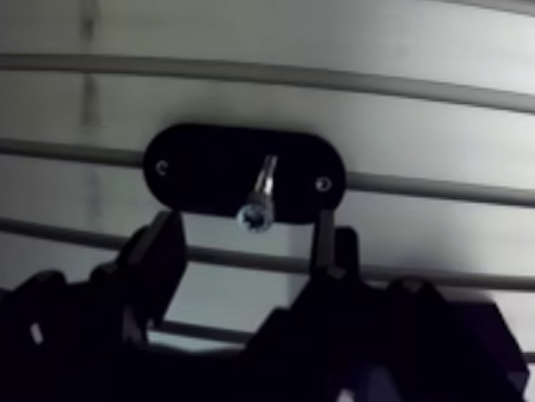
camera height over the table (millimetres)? ~265 millimetres
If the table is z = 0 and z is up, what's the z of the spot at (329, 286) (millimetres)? ~149 millimetres
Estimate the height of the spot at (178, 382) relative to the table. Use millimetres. ~186 millimetres
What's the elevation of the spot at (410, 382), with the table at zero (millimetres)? ~180 millimetres
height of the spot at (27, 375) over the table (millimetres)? ~184 millimetres
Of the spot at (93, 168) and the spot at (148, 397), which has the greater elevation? The spot at (148, 397)
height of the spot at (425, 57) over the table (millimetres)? ~0 millimetres
